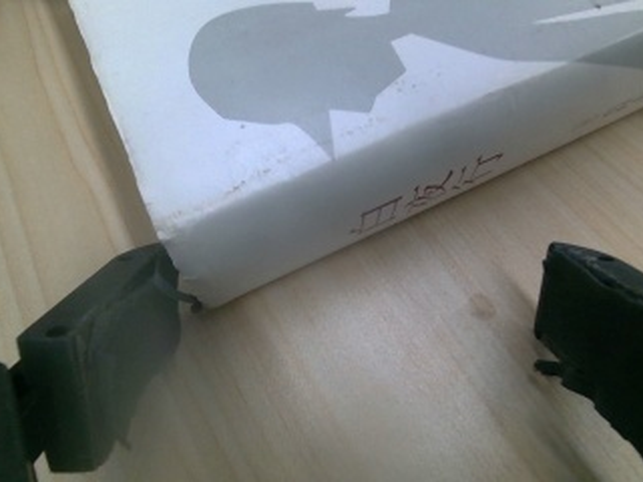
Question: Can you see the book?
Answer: Yes

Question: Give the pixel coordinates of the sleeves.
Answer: Not in frame

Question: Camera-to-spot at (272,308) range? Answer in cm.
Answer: 10.4 cm

